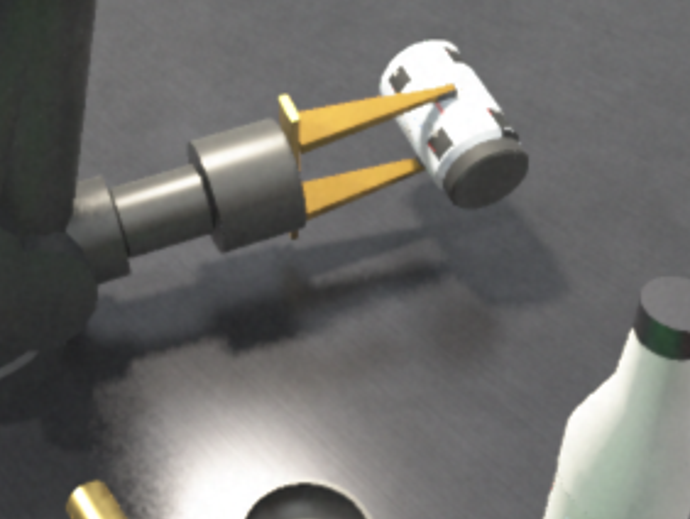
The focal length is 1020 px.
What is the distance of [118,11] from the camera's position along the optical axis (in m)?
1.042

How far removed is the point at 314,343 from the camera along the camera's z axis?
71.2cm

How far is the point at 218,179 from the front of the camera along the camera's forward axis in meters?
0.658

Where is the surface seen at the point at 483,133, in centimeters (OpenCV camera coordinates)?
(9.2, -8.6, 69.7)

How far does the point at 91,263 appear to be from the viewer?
647 millimetres

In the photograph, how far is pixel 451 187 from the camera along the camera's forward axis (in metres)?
0.704

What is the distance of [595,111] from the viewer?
915mm

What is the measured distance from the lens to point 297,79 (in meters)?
0.949

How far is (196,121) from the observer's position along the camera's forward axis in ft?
2.952

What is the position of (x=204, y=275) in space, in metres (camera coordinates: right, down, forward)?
(-0.105, 0.012, 0.758)

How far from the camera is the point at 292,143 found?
2.193 ft

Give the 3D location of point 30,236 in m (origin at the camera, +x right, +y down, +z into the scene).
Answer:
(-0.193, -0.014, 0.610)
